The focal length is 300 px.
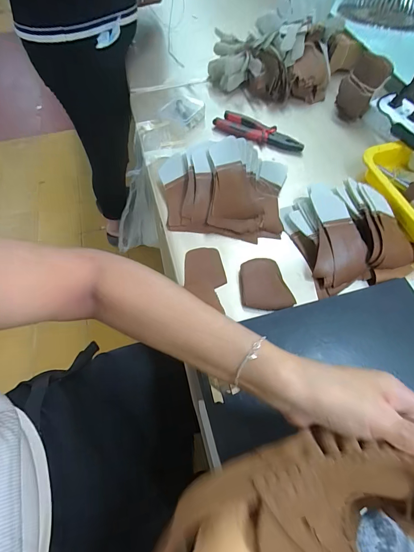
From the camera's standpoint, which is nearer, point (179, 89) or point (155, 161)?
point (155, 161)

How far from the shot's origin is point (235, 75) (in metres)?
0.641

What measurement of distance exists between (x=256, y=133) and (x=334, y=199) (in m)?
0.226

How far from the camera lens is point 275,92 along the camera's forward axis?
2.053ft

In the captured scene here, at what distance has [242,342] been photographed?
0.777 feet

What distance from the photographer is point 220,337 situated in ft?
0.788

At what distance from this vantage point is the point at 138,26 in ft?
2.528

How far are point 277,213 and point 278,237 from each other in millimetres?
42

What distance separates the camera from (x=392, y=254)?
43.1 cm

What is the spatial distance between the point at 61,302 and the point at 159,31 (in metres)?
0.915

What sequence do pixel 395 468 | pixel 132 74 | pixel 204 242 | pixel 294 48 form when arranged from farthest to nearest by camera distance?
pixel 132 74, pixel 294 48, pixel 204 242, pixel 395 468

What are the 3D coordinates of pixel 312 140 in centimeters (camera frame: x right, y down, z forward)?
(21.2, -27.4, 60.1)

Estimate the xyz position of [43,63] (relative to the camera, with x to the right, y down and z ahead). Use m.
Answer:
(-0.383, -0.497, 0.699)

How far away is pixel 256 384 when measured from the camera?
0.229 meters

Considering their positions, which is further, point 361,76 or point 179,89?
point 179,89

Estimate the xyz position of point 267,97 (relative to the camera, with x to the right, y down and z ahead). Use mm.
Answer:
(128, -379, 634)

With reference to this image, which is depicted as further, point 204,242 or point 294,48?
point 294,48

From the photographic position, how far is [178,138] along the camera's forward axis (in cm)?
60.2

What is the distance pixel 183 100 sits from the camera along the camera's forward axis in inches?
24.48

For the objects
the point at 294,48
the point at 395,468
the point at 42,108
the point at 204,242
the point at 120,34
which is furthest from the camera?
the point at 42,108

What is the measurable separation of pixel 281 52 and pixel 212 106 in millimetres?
168

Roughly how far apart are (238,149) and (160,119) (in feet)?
0.718

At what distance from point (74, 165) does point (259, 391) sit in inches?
67.16
